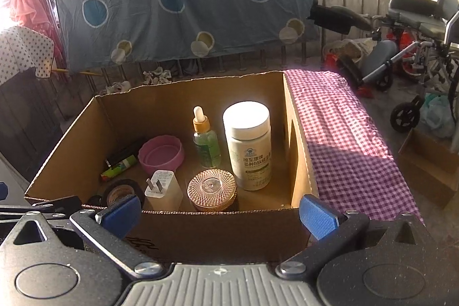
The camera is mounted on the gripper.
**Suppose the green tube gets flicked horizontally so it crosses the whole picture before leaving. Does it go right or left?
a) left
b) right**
b)

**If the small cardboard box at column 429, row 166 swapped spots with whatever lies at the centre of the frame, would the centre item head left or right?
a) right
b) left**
a)

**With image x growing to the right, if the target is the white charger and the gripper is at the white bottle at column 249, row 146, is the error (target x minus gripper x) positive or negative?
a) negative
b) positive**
a)

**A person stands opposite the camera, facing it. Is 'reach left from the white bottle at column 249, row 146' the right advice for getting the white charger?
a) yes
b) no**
b)

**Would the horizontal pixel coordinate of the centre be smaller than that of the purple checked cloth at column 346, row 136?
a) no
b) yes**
b)

